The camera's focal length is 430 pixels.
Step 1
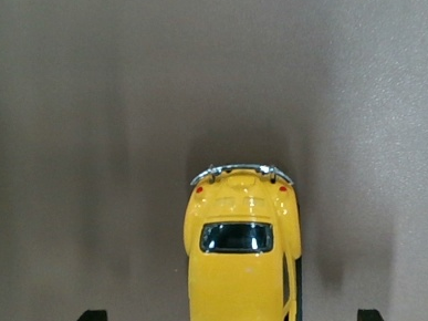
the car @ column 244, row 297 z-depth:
6 inches.
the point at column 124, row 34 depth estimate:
7 inches.
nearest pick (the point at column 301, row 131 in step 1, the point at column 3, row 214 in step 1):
The point at column 301, row 131 in step 1.
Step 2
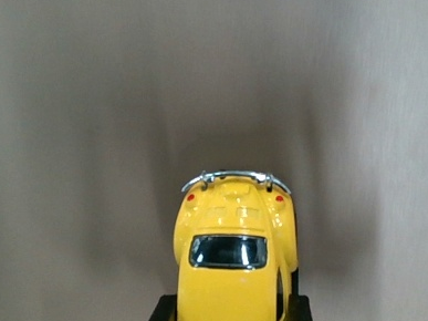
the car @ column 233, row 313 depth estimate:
6 inches.
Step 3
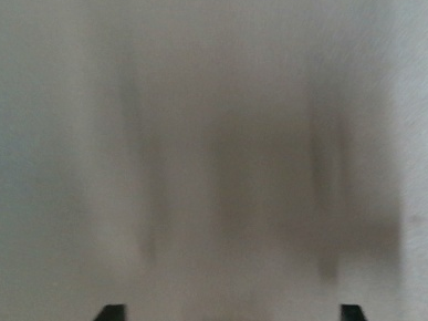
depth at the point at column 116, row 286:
8 inches.
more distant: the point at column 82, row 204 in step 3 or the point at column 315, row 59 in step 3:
The point at column 82, row 204 in step 3.
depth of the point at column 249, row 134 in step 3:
7 inches.
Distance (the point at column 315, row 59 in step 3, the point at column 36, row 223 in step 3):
6 inches.
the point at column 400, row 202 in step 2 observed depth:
6 inches.
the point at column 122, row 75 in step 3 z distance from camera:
8 inches.
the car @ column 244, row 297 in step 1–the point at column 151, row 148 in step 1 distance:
3 inches.
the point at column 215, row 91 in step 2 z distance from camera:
6 inches.
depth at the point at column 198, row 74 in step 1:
7 inches.
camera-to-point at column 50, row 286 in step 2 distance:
7 inches.
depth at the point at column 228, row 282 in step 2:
6 inches.
